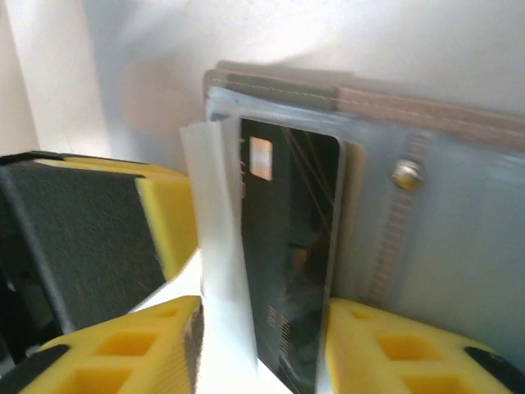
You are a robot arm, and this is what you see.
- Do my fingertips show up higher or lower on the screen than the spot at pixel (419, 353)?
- Higher.
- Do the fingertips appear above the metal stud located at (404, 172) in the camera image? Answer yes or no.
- No.
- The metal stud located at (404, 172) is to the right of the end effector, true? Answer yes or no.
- Yes.
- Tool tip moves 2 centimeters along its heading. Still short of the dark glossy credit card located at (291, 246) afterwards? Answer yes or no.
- No.
